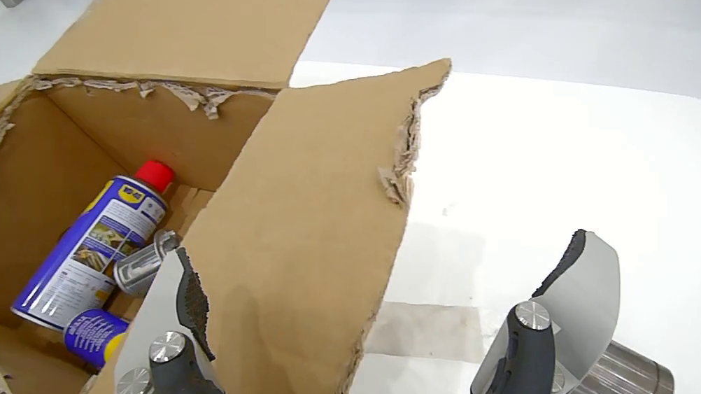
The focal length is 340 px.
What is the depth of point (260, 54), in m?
0.249
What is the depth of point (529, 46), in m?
1.489
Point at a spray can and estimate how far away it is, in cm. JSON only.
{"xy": [72, 283], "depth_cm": 31.4}
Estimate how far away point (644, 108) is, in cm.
37.7
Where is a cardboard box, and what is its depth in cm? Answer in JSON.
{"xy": [128, 88], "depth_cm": 28.6}
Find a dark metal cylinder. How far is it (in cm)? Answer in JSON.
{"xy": [629, 390], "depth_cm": 20.3}
